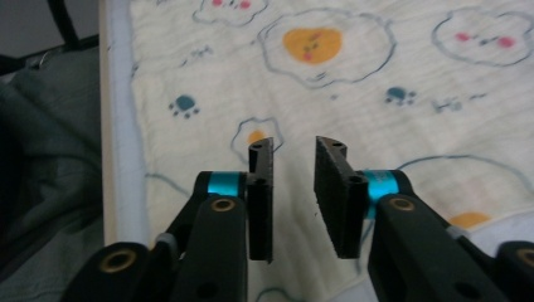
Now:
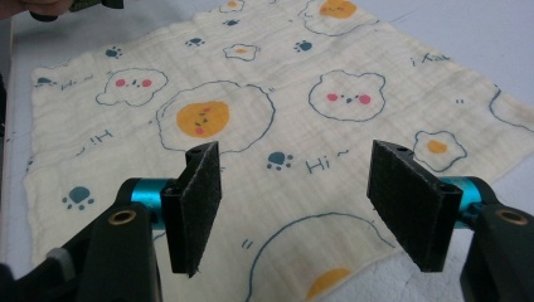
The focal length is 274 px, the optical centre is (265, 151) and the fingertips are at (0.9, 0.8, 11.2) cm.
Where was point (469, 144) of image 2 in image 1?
out of view
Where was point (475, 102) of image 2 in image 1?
out of view
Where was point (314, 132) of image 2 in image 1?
[441, 71]
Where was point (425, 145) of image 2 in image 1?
out of view
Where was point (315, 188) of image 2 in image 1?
[444, 128]
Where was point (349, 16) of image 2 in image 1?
out of view
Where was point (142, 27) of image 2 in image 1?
out of view
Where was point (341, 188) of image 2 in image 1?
[477, 132]
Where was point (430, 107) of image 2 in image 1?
out of view
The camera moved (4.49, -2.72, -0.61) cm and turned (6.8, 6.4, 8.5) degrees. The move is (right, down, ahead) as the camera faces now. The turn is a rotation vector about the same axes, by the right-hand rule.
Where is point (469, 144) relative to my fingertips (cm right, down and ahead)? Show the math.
In image 1: out of view, so can't triangulate
Depth: about 15.7 cm
Right of the camera = (x - centre x) * depth / focal length = (469 - 265) * 15.7 / 274 = 11.7 cm
Down from the camera = (y - centre y) * depth / focal length = (144 - 151) * 15.7 / 274 = -0.4 cm
Offset = (right, down, depth) - fingertips = (11.7, -0.4, 15.7) - (0.9, 0.8, 11.2) = (10.8, -1.2, 4.5) cm
Between the fingers? no
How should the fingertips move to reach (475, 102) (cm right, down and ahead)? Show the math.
In image 1: out of view, so can't triangulate
Depth: about 17.5 cm
Right of the camera = (x - centre x) * depth / focal length = (475 - 265) * 17.5 / 274 = 13.4 cm
Down from the camera = (y - centre y) * depth / focal length = (102 - 151) * 17.5 / 274 = -3.1 cm
Offset = (right, down, depth) - fingertips = (13.4, -3.1, 17.5) - (0.9, 0.8, 11.2) = (12.5, -3.9, 6.3) cm
Between the fingers? no
